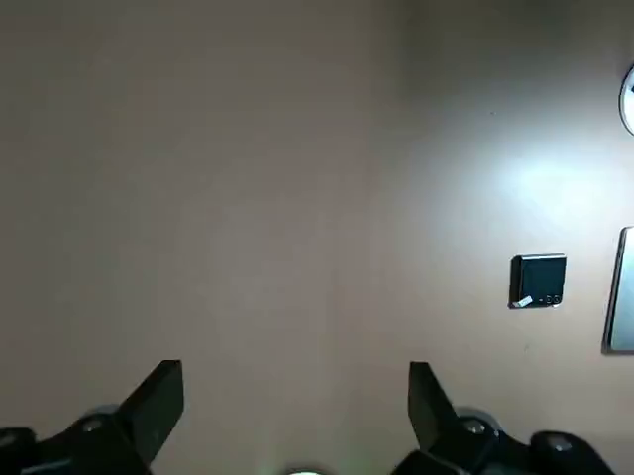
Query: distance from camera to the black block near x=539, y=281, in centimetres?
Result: 62.9 cm or so.
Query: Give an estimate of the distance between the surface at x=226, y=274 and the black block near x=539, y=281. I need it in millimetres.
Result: approx 516 mm
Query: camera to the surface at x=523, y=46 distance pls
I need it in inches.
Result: 22.1 in or so.
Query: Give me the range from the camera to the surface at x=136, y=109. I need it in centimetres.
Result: 58.4 cm or so.
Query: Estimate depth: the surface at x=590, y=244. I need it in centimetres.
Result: About 62.0 cm from the camera.
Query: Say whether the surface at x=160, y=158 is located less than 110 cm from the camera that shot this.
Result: yes
